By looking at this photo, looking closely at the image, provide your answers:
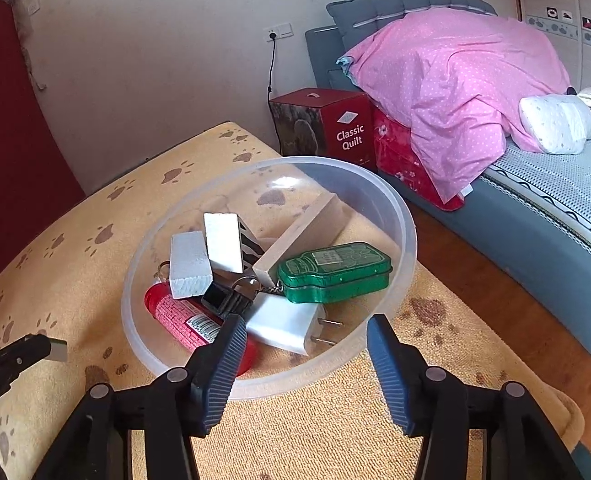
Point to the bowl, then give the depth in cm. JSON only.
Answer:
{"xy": [405, 217], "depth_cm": 18.0}

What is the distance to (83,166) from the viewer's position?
4.113 feet

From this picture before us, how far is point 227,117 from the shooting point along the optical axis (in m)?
1.481

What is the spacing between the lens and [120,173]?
139.4 centimetres

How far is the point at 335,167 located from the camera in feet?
0.820

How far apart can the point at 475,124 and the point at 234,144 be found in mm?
786

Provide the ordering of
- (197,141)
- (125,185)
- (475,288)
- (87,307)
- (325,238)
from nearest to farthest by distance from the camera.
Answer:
1. (325,238)
2. (87,307)
3. (125,185)
4. (197,141)
5. (475,288)

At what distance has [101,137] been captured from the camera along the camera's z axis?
4.055 feet

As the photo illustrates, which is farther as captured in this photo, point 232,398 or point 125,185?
point 125,185

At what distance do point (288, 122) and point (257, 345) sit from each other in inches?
54.04

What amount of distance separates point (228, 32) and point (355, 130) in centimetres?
91.2

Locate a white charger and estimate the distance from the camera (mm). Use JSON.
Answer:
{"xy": [284, 322], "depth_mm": 155}

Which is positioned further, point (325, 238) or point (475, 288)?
point (475, 288)

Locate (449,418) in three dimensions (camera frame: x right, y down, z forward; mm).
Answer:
(39, 46, 54)

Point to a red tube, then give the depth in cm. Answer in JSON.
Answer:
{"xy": [185, 322], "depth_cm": 15.6}

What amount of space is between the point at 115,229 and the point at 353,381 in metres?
0.354

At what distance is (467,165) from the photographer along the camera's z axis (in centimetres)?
83.4

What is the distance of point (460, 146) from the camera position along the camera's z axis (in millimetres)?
827

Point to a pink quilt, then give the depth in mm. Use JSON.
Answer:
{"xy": [457, 71], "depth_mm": 716}

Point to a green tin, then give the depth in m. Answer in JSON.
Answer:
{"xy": [335, 272], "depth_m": 0.154}

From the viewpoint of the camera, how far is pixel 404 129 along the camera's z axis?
1.128 m

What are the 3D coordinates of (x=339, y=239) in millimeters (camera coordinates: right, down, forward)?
(35, 0, 225)
